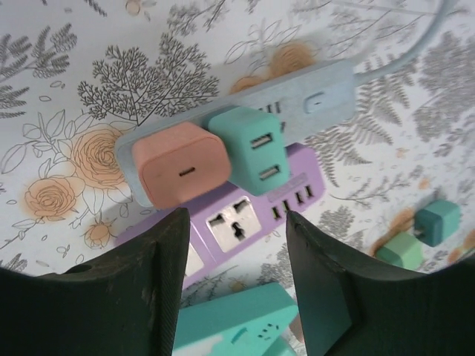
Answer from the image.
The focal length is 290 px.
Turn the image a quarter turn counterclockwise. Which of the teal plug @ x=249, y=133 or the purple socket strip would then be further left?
the teal plug

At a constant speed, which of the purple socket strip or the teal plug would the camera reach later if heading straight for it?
the purple socket strip

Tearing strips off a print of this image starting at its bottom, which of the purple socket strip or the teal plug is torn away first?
the purple socket strip

